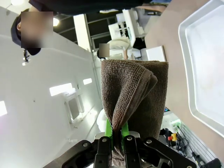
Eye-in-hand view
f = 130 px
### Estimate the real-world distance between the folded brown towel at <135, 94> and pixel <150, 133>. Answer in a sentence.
The segment joining the folded brown towel at <135, 94> and pixel <150, 133> has a length of 6.2 centimeters.

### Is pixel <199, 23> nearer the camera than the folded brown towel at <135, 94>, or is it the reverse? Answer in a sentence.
In the comparison between pixel <199, 23> and the folded brown towel at <135, 94>, the closer to the camera is the folded brown towel at <135, 94>.

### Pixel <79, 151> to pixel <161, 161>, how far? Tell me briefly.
The 3D distance between pixel <79, 151> and pixel <161, 161> comes to 6.2 centimeters.

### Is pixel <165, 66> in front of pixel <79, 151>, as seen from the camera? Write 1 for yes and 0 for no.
0

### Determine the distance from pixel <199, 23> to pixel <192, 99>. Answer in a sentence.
Pixel <192, 99> lies at a distance from pixel <199, 23> of about 29.0 centimeters.

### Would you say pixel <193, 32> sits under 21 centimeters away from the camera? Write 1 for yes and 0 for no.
0

